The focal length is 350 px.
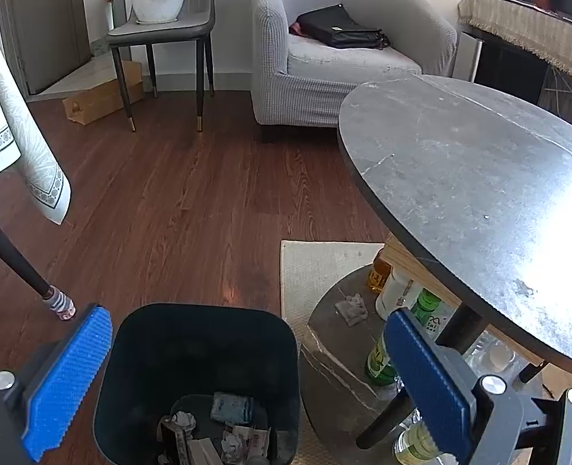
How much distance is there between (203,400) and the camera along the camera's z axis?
59.1 centimetres

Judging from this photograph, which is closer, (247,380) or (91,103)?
(247,380)

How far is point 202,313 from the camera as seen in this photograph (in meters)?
0.436

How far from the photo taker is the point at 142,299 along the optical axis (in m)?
0.757

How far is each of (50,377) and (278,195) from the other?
3.336 feet

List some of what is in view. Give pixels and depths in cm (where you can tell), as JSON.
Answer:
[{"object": "round grey marble table", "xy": [504, 203], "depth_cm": 23.1}, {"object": "dark trash bin", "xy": [282, 363]}, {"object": "crumpled scrap", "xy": [351, 308], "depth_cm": 62.5}, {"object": "grey armchair", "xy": [339, 48], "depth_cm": 113.1}]

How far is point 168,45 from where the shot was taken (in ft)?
4.931

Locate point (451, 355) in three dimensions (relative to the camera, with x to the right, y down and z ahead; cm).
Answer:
(4.7, 3.4, 8.6)

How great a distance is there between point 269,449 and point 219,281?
41.6 centimetres

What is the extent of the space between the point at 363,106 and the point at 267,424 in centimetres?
53.9

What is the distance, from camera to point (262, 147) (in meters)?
1.280

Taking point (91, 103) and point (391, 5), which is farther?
point (91, 103)

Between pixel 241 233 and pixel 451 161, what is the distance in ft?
2.376

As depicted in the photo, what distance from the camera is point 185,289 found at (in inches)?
31.13

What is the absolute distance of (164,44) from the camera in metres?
1.497

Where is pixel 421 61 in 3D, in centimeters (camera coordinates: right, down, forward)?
(50.6, -59.9, 109.3)

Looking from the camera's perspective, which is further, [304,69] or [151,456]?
[304,69]

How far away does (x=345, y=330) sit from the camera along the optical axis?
1.938 feet
